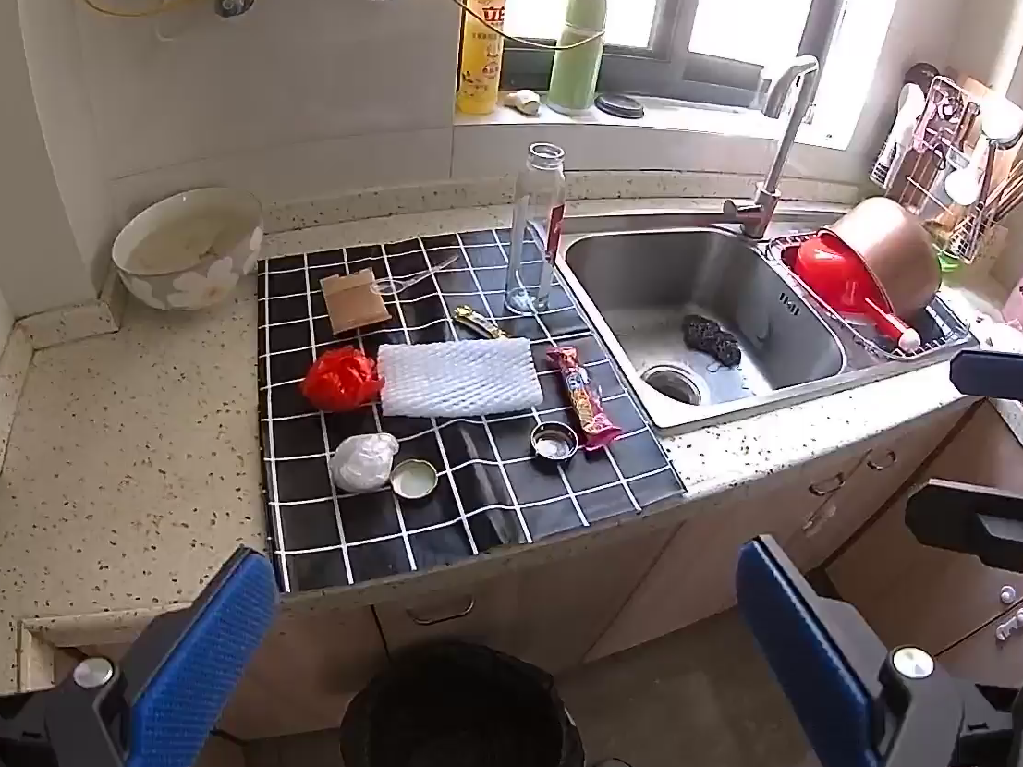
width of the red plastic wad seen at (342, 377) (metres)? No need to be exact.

Approximately 0.08 metres.

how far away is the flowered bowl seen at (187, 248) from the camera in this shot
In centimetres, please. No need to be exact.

63 centimetres.

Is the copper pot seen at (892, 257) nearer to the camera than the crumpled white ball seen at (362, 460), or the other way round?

Going with the crumpled white ball.

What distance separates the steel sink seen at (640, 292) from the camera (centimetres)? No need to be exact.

The depth is 94 centimetres.

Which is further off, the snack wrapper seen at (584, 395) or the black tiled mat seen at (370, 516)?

The more distant is the snack wrapper.

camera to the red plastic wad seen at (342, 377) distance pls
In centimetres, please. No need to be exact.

Estimated at 50 centimetres.

